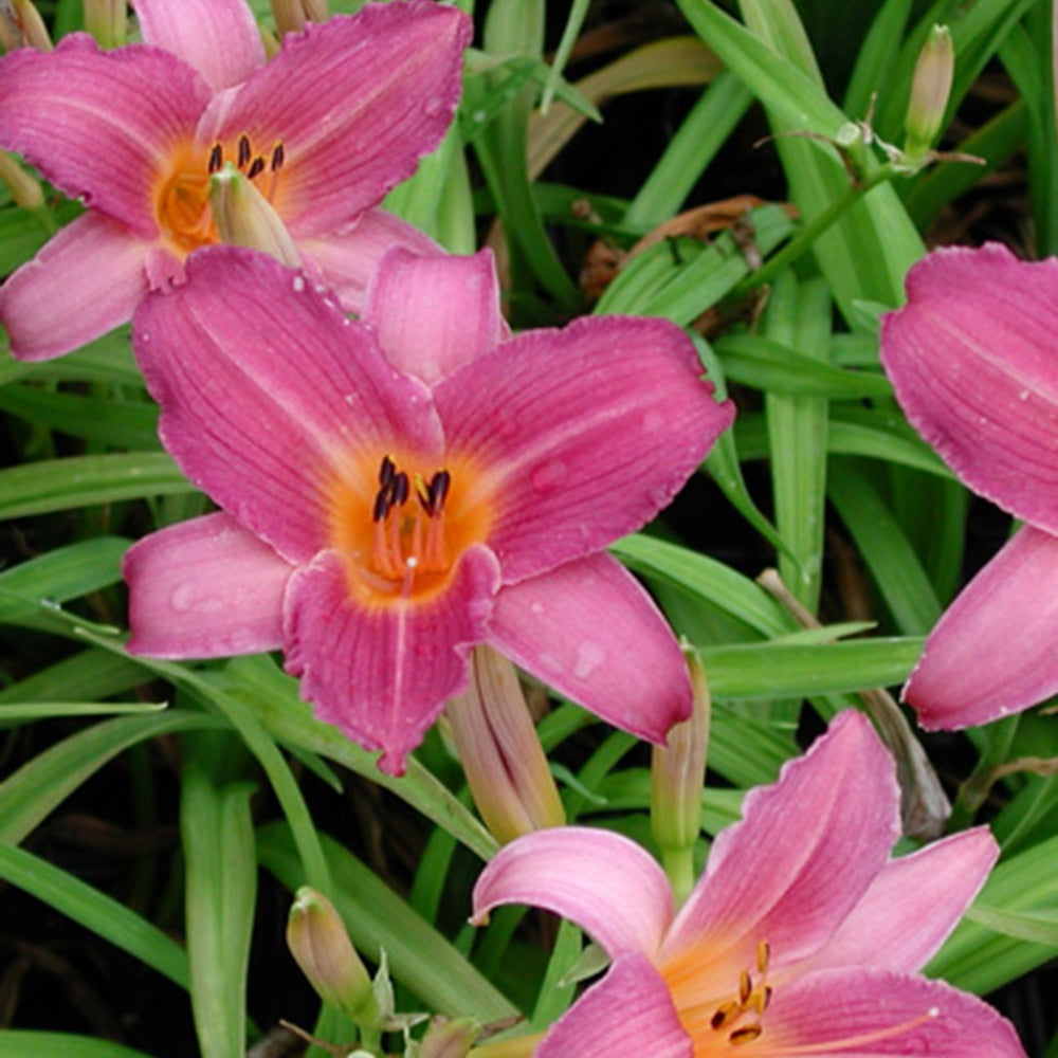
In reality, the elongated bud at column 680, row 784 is 0.010 metres wide.
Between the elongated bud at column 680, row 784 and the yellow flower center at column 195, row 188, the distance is 0.192 metres.
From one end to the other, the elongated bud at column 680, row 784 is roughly 0.050 metres.
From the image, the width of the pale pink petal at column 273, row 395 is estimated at 0.046 metres.
